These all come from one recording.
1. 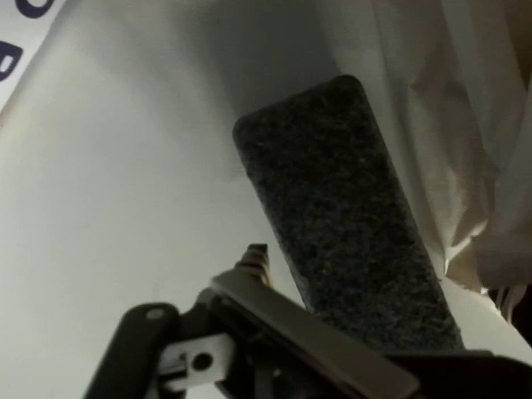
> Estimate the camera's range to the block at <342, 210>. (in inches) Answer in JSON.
{"result_in": 6.0}
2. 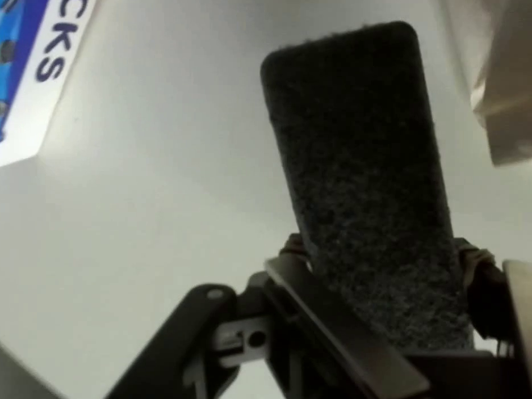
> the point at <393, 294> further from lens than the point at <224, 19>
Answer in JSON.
{"result": false}
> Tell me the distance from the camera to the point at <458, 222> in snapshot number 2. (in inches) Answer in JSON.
{"result_in": 8.9}
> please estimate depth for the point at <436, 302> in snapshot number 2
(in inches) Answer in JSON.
{"result_in": 5.3}
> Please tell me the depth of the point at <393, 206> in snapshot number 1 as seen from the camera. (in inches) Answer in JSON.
{"result_in": 6.0}
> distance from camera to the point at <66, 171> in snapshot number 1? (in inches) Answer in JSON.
{"result_in": 7.6}
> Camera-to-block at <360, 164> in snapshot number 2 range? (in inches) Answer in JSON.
{"result_in": 5.1}
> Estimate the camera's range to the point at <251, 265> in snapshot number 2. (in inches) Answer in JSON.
{"result_in": 10.3}
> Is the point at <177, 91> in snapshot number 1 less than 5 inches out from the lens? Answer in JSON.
{"result": false}
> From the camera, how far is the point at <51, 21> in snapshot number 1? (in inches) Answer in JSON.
{"result_in": 7.1}
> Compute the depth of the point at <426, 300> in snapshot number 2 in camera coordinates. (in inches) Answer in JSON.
{"result_in": 5.3}
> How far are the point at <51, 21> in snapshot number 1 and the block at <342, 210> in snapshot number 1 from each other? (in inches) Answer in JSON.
{"result_in": 5.6}
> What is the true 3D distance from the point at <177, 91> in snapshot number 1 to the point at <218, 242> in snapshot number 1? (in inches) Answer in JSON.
{"result_in": 2.7}
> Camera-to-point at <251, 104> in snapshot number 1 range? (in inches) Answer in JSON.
{"result_in": 7.2}
